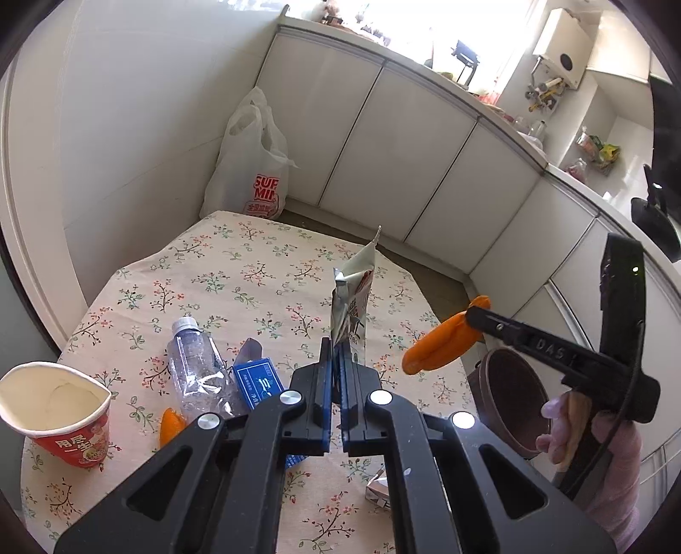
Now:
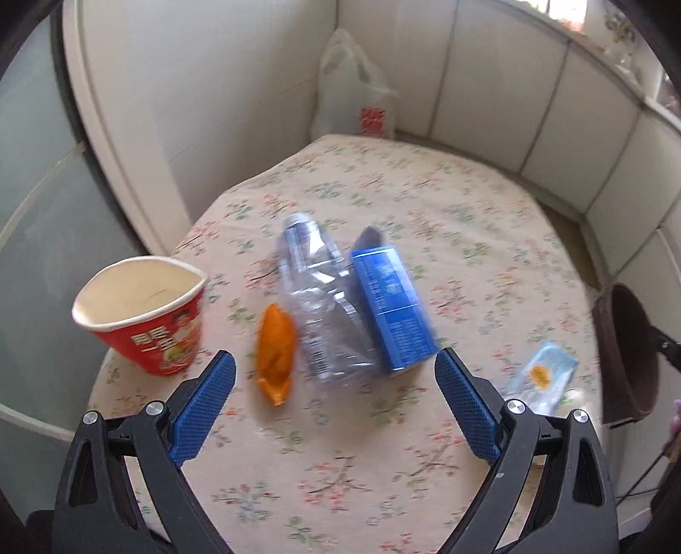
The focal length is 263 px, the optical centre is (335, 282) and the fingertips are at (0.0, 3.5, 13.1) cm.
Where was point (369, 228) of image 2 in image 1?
[250, 338]
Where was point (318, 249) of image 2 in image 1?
[204, 363]
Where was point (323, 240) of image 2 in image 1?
[208, 350]
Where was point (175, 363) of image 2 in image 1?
[92, 459]
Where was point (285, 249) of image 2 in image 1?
[174, 352]
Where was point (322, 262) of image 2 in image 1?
[208, 376]
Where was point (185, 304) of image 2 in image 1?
[97, 418]
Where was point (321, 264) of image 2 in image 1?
[207, 378]
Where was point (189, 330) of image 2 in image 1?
[101, 434]
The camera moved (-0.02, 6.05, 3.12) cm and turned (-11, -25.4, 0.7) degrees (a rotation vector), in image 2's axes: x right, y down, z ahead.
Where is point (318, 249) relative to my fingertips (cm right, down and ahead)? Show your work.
Match in image 1: (204, 363)
Lens distortion: too large to triangulate
Estimated depth ≈ 24.6 cm
Right of the camera = (x − centre x) × depth ÷ focal length = (318 − 335) × 24.6 ÷ 263 = -1.6 cm
Down from the camera = (y − centre y) × depth ÷ focal length = (249 − 282) × 24.6 ÷ 263 = -3.1 cm
From the fingertips = (right, down, depth) − fingertips = (-1.6, -3.1, 24.6) − (0.0, 3.5, 13.1) = (-1.6, -6.6, 11.5) cm
Is that point where the fingertips would close? no
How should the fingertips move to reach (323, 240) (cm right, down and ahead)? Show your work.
Match in image 1: (208, 350)
Lens distortion: too large to triangulate
Estimated depth ≈ 26.0 cm
Right of the camera = (x − centre x) × depth ÷ focal length = (323 − 335) × 26.0 ÷ 263 = -1.2 cm
Down from the camera = (y − centre y) × depth ÷ focal length = (240 − 282) × 26.0 ÷ 263 = -4.2 cm
From the fingertips = (right, down, depth) − fingertips = (-1.2, -4.2, 26.0) − (0.0, 3.5, 13.1) = (-1.2, -7.7, 12.9) cm
Is that point where the fingertips would close? no
